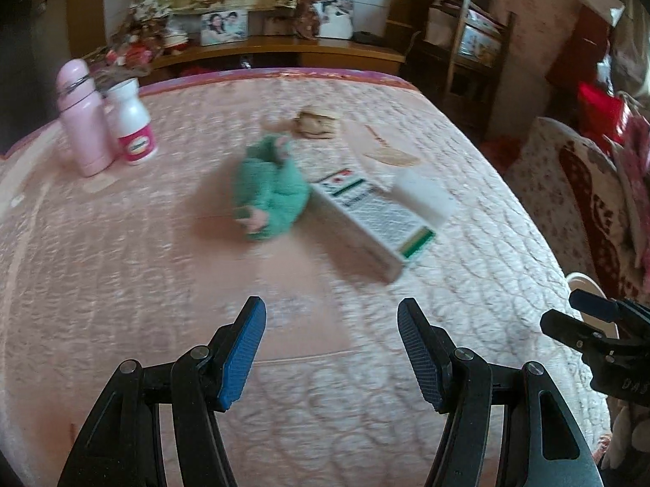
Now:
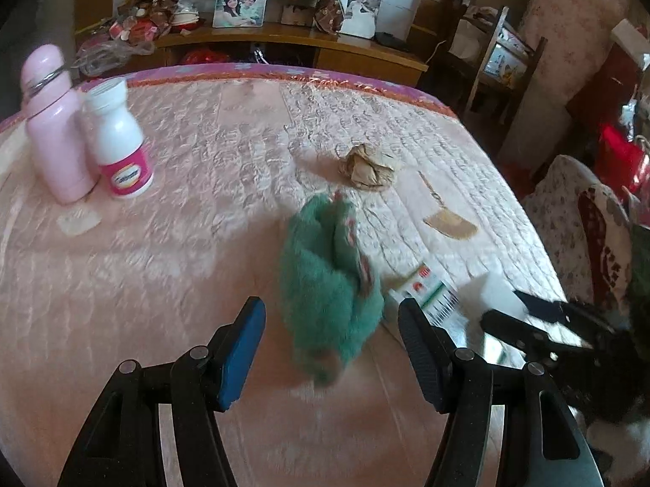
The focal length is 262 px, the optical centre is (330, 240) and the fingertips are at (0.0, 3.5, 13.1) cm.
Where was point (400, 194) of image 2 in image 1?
[345, 140]
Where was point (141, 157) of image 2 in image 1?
[148, 131]
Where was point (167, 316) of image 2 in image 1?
[162, 219]
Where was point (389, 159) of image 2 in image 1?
[329, 111]
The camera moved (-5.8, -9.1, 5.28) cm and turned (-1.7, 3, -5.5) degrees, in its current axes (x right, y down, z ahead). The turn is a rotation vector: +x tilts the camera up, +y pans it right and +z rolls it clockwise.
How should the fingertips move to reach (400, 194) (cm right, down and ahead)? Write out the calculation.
Match in image 1: (345, 140)
Lens distortion: too large to triangulate
Estimated depth ~ 26.7 cm
Right of the camera ~ 7.3 cm
Down from the camera ~ -4.9 cm
Offset = (right, down, depth) - fingertips = (7.3, -4.9, 26.7) - (0.0, 3.5, 13.1) = (7.3, -8.4, 13.6) cm
Is that point where the fingertips would close? no
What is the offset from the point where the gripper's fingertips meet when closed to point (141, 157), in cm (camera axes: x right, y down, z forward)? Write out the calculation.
Match in image 1: (148, 131)
Lens distortion: too large to triangulate
Estimated depth ~ 17.4 cm
Right of the camera ~ -16.5 cm
Down from the camera ~ -7.3 cm
Offset = (right, down, depth) - fingertips = (-16.5, -7.3, 17.4) - (0.0, 3.5, 13.1) = (-16.5, -10.8, 4.3) cm
Is that point where the fingertips would close? no
